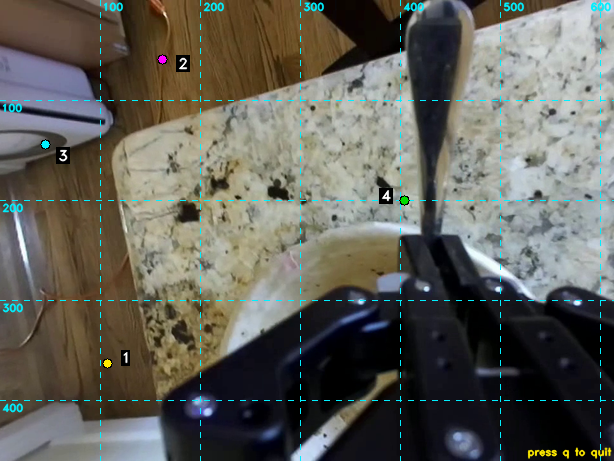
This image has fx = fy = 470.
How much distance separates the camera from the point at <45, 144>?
Maybe 5.3 ft.

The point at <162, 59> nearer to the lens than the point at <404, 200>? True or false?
false

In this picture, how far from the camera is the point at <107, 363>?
Its depth is about 5.9 ft.

